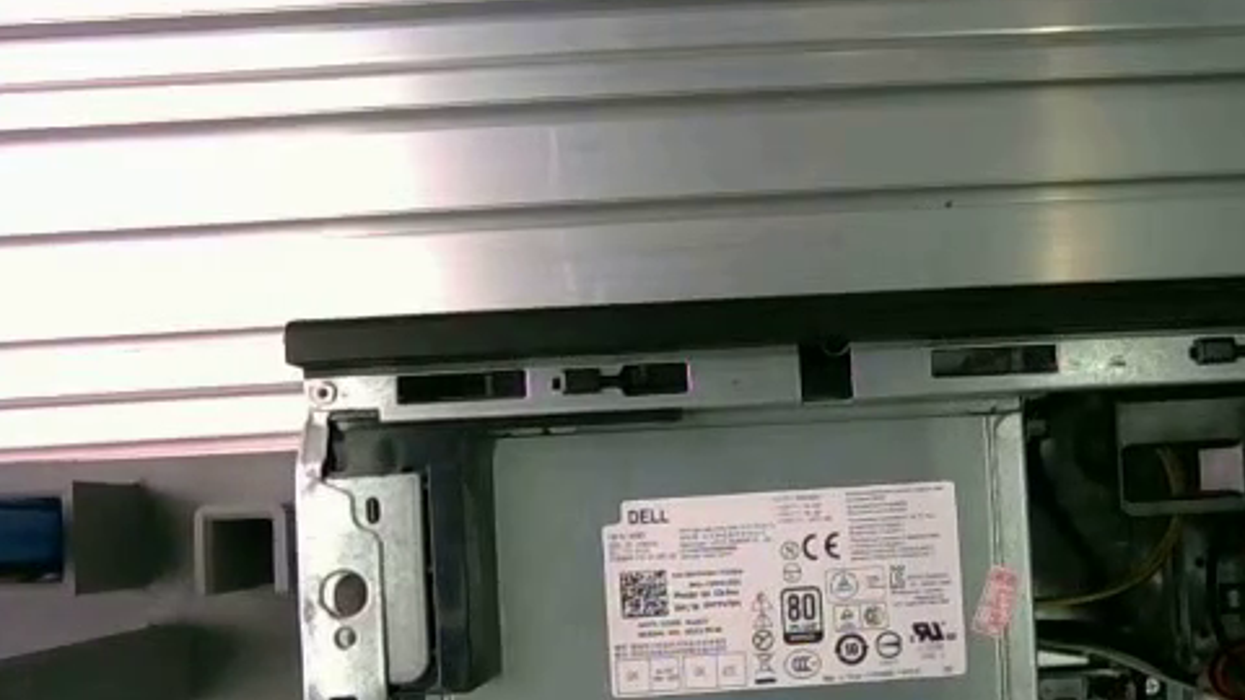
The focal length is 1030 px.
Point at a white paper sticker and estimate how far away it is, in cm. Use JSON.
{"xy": [792, 587], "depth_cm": 22.3}
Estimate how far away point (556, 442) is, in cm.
22.2
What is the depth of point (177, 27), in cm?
38.2
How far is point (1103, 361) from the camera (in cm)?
21.6
